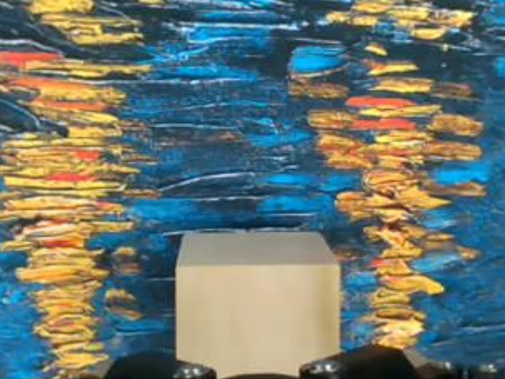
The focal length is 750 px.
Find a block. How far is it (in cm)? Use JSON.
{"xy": [259, 277], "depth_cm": 26.5}
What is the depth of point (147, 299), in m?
0.323
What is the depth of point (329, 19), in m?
0.315
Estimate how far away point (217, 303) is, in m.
0.265
